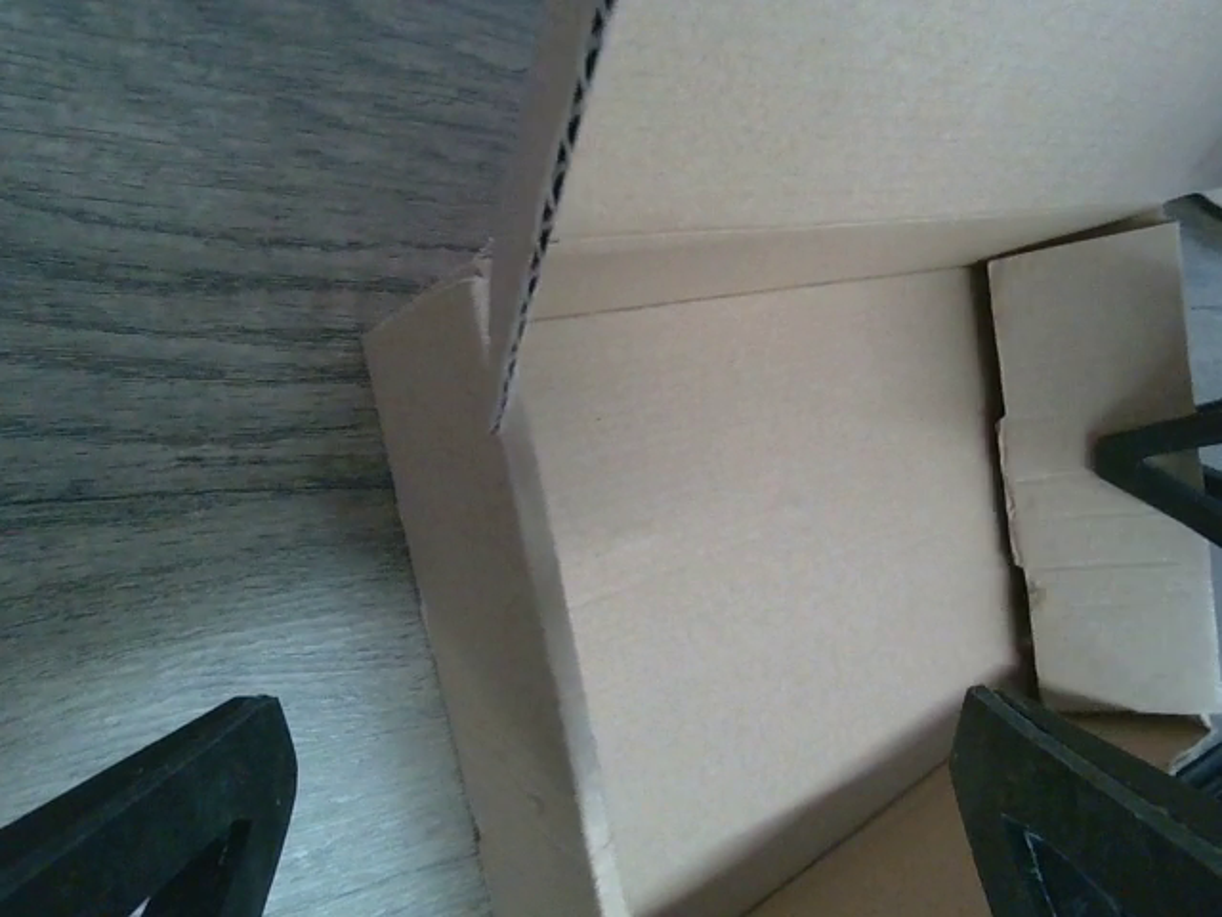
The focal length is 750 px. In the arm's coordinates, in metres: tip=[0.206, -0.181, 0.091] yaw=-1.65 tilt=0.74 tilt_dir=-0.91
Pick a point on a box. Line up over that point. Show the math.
Box: pixel (690, 430)
Going straight down, the gripper lands at: (435, 648)
Error right in the picture ≈ 0.079 m
Error up in the picture ≈ 0.048 m
Picture right, in the arm's axes = (cos(yaw), sin(yaw)) = (cos(-1.65), sin(-1.65)) = (-0.079, -0.997)
Picture up, in the arm's axes = (-sin(yaw), cos(yaw)) = (0.997, -0.079)
Move = error right × picture right + error up × picture up = 0.079 × (-0.079, -0.997) + 0.048 × (0.997, -0.079) = (0.042, -0.083) m
Target = tip + move = (0.206, -0.181) + (0.042, -0.083) = (0.248, -0.264) m
Length of the move = √(0.042² + (-0.083)²) = 0.093 m
Lined up before moving (within 0.02 m)? 0.093 ≥ 0.02, so no
